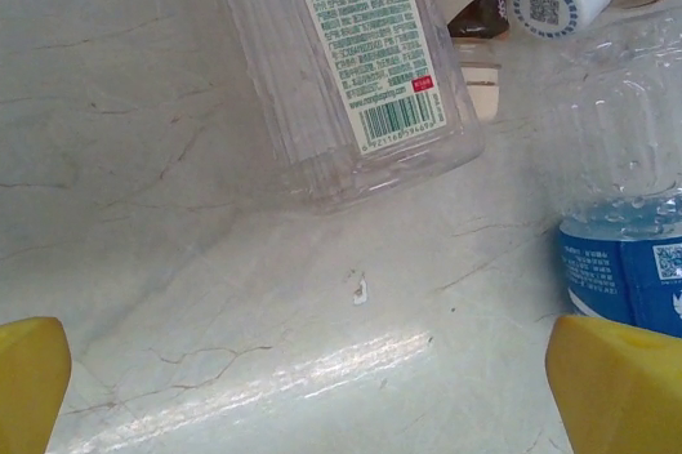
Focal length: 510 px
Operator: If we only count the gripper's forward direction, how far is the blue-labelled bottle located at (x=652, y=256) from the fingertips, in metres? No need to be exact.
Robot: Roughly 0.07 metres ahead of the tips.
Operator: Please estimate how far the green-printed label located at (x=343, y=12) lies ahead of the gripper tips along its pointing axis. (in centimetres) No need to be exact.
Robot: Roughly 5 centimetres.
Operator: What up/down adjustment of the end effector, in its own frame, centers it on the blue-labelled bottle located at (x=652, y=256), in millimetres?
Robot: It's 30 millimetres down in the gripper's frame.
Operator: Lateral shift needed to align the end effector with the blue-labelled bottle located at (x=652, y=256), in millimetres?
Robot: My estimate is 114 millimetres right.
